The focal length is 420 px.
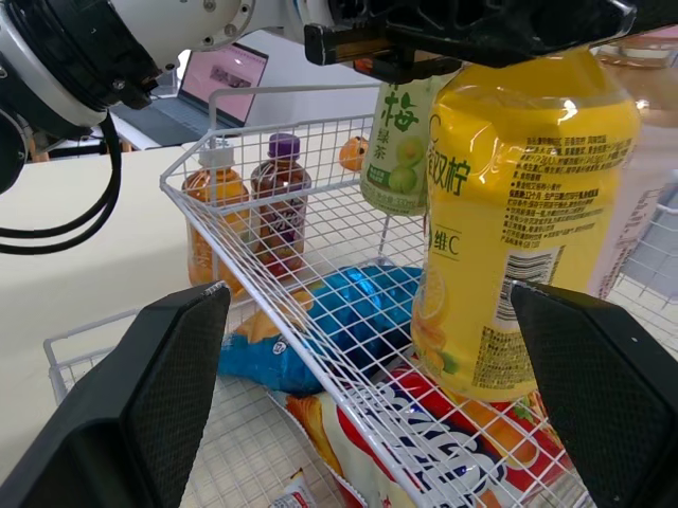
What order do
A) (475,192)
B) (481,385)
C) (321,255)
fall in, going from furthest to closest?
1. (321,255)
2. (481,385)
3. (475,192)

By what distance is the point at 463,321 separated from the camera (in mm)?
163

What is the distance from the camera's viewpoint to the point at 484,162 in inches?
5.07

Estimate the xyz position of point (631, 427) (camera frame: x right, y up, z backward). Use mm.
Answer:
(45, -26, -63)

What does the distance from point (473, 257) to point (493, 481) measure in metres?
0.129

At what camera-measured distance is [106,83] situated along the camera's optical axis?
8.08 inches

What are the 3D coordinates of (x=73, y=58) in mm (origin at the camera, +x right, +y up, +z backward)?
(-126, 93, -193)

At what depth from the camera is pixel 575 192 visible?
12.6 cm

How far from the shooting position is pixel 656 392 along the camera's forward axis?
0.194 feet

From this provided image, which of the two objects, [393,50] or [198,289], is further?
[393,50]

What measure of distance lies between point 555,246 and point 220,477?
0.255m

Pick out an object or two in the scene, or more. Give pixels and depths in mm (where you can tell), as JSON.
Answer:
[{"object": "purple-capped bottle", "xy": [280, 201]}, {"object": "orange bottle", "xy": [201, 258], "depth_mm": 390}]

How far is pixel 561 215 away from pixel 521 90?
41 mm

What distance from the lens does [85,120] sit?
216 millimetres

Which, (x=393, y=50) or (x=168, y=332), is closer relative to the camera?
(x=168, y=332)

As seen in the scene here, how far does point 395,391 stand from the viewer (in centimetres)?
25.4

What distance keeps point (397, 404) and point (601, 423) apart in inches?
7.33

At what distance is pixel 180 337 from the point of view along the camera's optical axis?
2.79 inches
